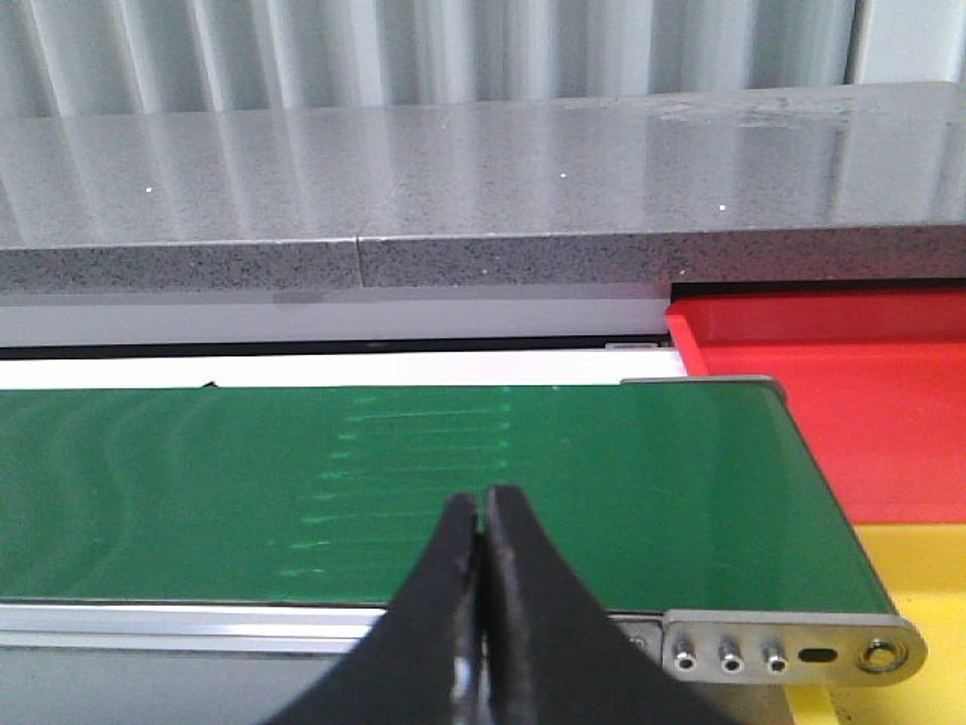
the yellow tray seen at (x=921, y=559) horizontal side vs hand	right
the yellow tray up/down offset (gripper frame)	down 128 millimetres
TCP to the yellow tray along tool axis	167 millimetres
